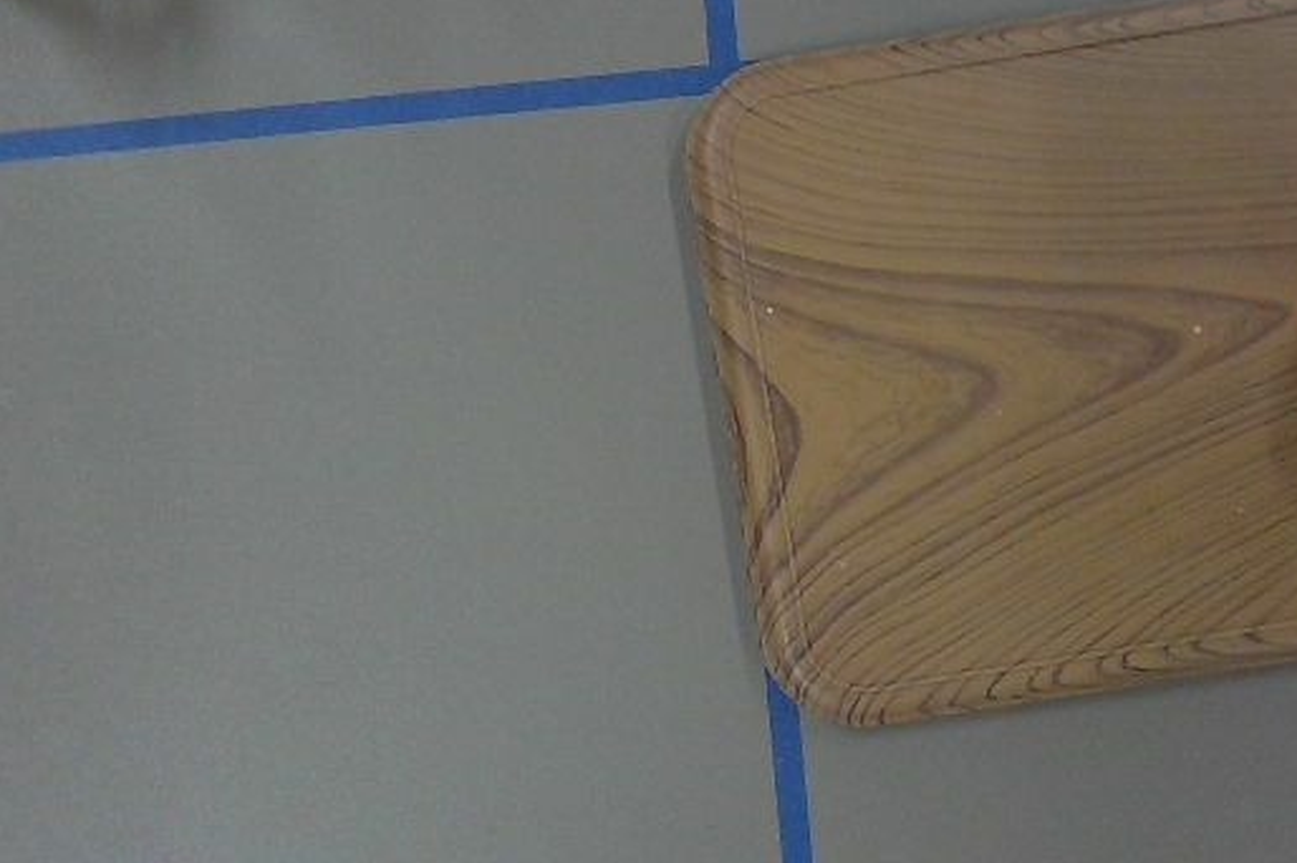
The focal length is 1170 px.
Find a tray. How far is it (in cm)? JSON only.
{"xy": [1073, 432], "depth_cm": 37.6}
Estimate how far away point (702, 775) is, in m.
0.39
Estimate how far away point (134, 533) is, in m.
0.39
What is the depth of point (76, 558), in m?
0.39
